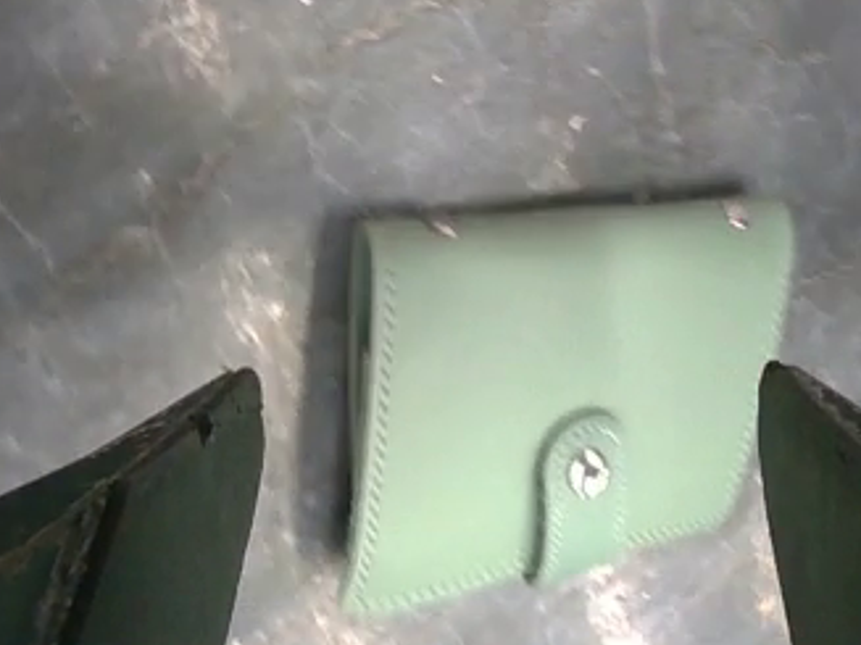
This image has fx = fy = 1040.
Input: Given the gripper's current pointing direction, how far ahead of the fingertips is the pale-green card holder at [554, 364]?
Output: approx. 0.036 metres
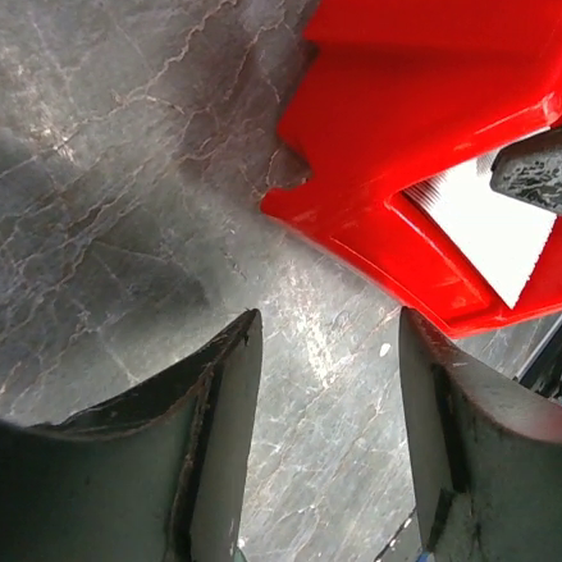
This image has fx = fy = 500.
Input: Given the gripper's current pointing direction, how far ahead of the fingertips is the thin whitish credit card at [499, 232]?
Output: approx. 0.026 metres
